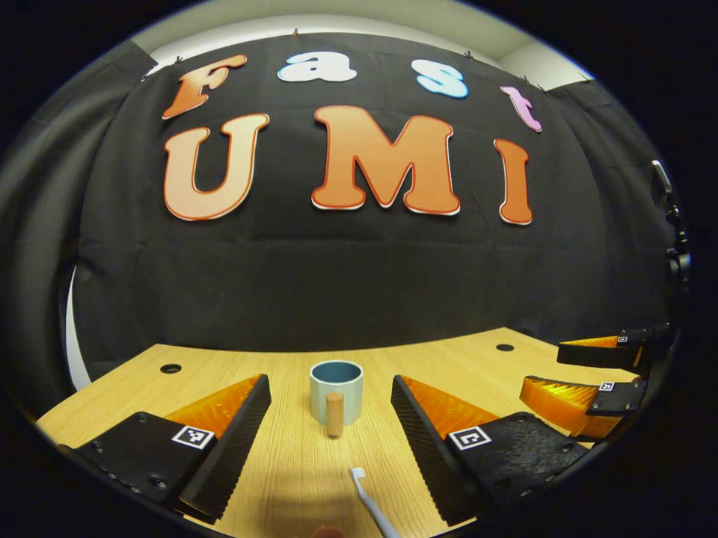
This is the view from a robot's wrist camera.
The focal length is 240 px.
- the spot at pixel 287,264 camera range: 51.9 centimetres
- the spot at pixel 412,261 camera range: 57.7 centimetres
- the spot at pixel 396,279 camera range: 57.8 centimetres
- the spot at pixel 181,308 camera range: 48.7 centimetres
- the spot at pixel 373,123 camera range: 49.4 centimetres
